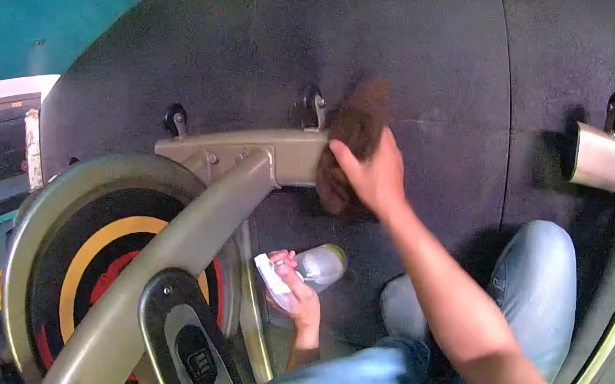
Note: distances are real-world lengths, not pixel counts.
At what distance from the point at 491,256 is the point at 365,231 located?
253 millimetres

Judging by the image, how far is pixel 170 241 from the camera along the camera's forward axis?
0.960 ft

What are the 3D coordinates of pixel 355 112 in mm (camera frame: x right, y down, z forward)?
(67, -115, 387)

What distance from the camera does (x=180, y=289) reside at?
28.7 cm

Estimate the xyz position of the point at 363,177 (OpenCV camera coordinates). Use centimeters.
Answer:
(7.4, -2.0, 36.2)

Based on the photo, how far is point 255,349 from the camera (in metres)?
0.55

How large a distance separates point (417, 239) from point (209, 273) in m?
0.35

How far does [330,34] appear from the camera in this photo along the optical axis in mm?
421

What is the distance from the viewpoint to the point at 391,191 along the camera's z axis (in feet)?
1.14

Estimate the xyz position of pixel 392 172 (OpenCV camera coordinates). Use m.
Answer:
(0.111, -0.026, 0.354)

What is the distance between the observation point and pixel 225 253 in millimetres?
487

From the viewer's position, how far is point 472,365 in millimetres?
238

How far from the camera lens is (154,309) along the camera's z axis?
0.786ft

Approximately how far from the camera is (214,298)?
45.9cm
